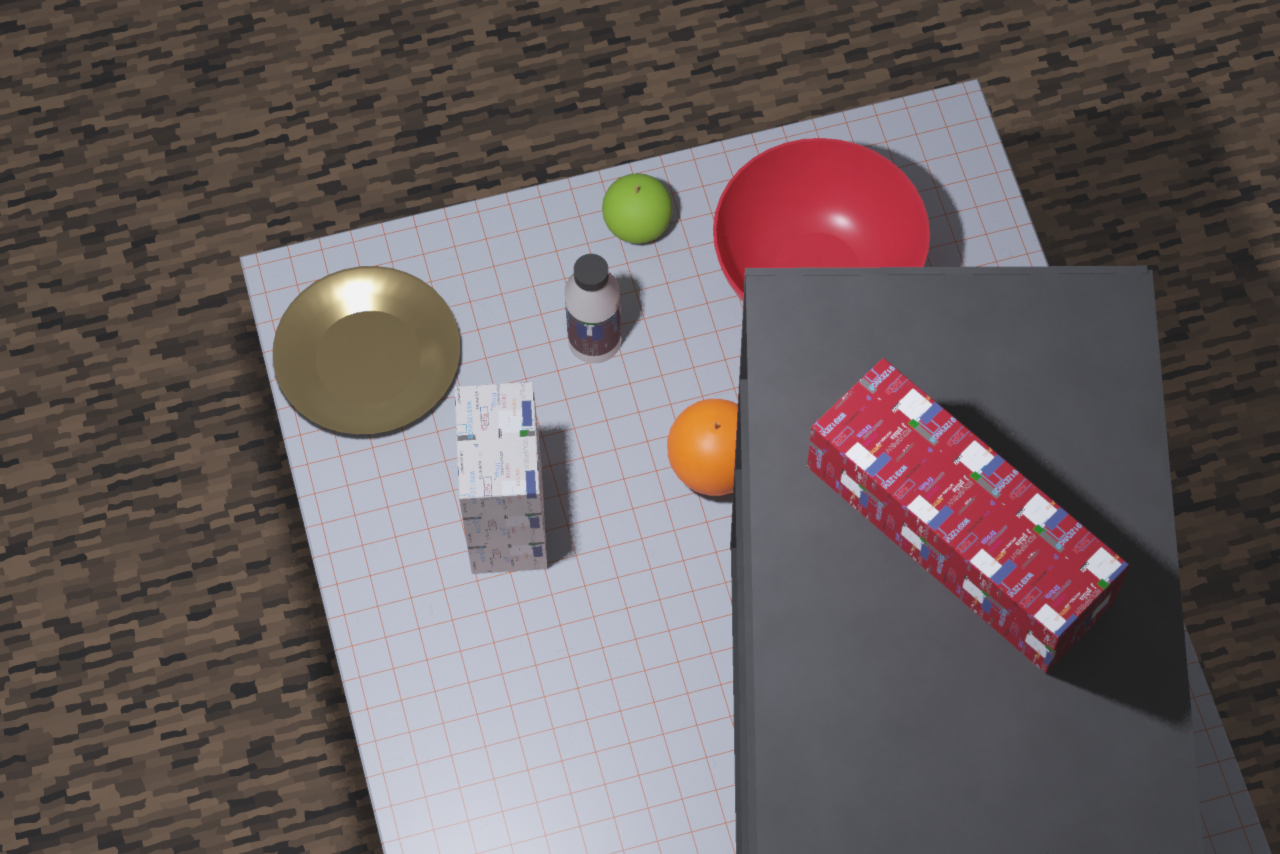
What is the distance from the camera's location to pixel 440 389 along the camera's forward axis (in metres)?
2.47

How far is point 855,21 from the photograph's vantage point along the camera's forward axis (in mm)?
3387

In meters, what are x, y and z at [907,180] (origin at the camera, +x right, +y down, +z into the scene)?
(0.237, -0.219, 2.489)

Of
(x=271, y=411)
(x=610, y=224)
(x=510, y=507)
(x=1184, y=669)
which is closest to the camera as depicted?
(x=1184, y=669)

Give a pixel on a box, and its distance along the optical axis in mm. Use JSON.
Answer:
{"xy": [500, 477], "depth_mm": 2274}

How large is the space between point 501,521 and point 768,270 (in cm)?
44.7

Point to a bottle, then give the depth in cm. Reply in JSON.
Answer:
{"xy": [593, 310], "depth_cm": 241.1}

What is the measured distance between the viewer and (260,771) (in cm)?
299.8

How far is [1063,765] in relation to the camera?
1812 millimetres

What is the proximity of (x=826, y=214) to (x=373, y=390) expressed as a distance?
441mm

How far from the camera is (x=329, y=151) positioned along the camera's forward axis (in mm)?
3318

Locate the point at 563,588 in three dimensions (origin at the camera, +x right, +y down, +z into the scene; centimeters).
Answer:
(-6.6, 13.9, 241.0)

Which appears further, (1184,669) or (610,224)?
(610,224)

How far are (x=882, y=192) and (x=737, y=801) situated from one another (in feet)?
1.88

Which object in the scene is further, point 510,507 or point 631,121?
point 631,121

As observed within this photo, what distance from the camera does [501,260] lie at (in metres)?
2.54

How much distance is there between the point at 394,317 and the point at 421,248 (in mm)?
76

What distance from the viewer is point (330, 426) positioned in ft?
8.05

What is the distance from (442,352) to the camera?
8.170 feet
